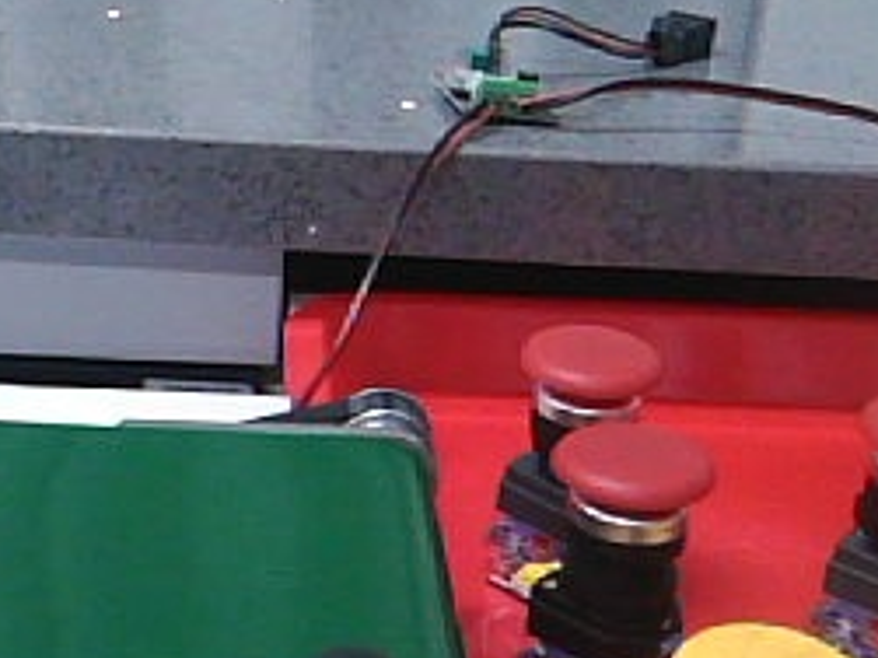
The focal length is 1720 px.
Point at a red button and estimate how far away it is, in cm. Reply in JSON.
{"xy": [631, 470], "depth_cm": 40.2}
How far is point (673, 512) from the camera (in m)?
0.397
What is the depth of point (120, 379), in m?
0.618
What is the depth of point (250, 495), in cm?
39.8
